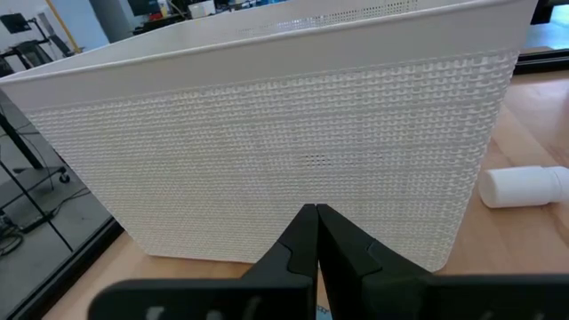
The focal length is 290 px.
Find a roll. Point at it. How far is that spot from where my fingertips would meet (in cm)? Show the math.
Where the fingertips would meet: at (313, 213), depth: about 11.0 cm
Roll: at (524, 186), depth: about 27.7 cm
Forward = object depth - fingertip depth = 27.7 - 11.0 = 16.7 cm
Right of the fingertips: about 22.0 cm
Down from the fingertips: about 0.3 cm
Total distance = sqrt(forward^2 + right^2 + down^2) = sqrt(16.7^2 + 22.0^2 + 0.3^2) = 27.6 cm
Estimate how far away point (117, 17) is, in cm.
438.6
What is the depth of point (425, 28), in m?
0.126
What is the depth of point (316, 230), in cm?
8.2
